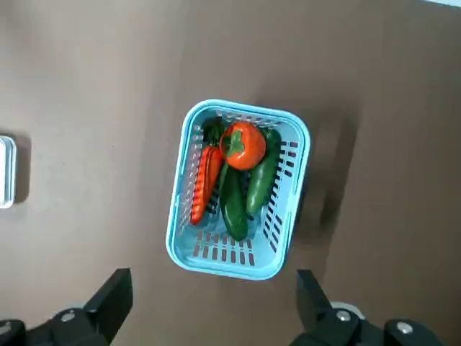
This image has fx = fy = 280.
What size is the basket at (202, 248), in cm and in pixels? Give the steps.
Real size ~ 27.2 cm
Opposite edges: (223, 274), (251, 106)
Size in the image = sqrt((251 - 223)**2 + (274 - 106)**2) = 170 px
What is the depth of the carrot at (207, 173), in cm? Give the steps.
Real size ~ 16.7 cm
Opposite edges: (193, 223), (215, 147)
Size in the image = sqrt((215 - 193)**2 + (223 - 147)**2) = 79 px
Depth = focal length * real size / size in the image = 280 * 16.7 / 79 = 59.2 cm
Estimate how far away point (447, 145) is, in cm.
58.9
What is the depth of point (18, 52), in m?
0.545
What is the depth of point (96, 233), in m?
0.602
